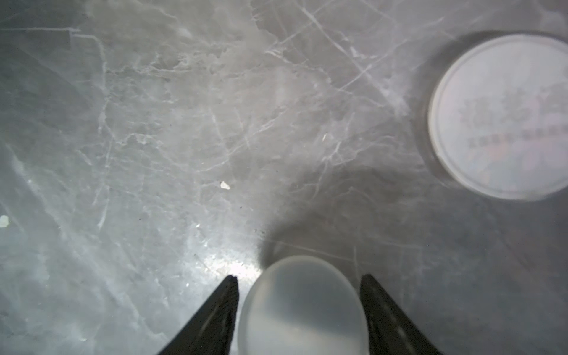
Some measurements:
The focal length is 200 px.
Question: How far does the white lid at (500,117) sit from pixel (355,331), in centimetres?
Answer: 11 cm.

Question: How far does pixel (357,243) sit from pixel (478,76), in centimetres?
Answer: 10 cm.

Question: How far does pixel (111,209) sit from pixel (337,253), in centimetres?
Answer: 15 cm.

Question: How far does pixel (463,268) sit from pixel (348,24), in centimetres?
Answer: 13 cm.

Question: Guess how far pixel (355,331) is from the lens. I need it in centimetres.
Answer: 8 cm.

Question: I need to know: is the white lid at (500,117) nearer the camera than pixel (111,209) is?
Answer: Yep.

